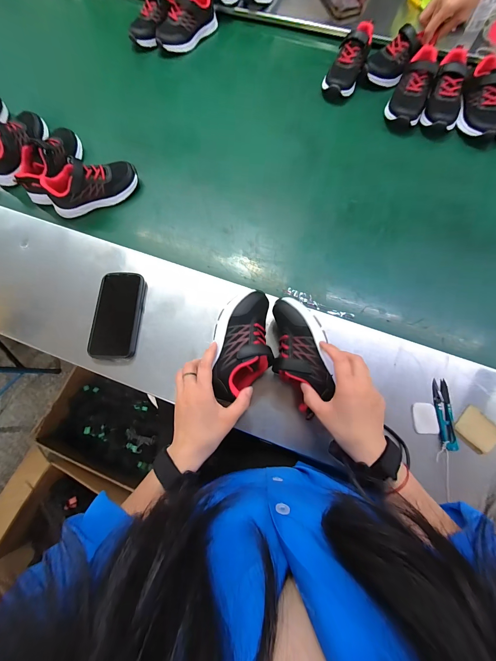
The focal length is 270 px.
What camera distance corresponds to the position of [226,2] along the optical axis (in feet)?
2.347

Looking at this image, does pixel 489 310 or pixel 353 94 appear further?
pixel 353 94

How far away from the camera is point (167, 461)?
13.07 inches

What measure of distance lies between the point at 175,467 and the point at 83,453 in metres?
0.804

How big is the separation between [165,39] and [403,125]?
0.650 meters

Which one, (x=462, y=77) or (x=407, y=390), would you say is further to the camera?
(x=462, y=77)

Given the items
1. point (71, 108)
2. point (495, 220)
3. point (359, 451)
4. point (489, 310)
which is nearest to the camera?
point (359, 451)

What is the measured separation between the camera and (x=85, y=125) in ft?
2.317

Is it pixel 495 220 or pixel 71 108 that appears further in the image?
pixel 71 108

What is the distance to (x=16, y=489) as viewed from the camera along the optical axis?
882 mm

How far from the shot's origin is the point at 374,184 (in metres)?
0.606

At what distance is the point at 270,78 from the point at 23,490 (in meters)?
1.429

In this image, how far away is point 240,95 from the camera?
0.685 metres

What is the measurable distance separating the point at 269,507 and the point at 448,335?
0.460 m

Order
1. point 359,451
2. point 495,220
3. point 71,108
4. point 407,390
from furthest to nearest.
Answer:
point 71,108 → point 495,220 → point 407,390 → point 359,451

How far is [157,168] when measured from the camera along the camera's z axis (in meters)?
0.616

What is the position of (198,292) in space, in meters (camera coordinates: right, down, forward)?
(-0.094, -0.073, 0.516)

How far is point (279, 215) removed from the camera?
1.889 feet

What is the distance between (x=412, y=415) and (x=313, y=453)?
17.5cm

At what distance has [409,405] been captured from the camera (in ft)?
1.437

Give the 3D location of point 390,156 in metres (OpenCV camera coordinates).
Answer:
(0.331, -0.404, 0.624)

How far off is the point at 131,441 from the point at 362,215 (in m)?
0.987

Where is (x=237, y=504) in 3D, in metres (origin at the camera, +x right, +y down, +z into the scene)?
(-0.009, 0.151, 0.233)
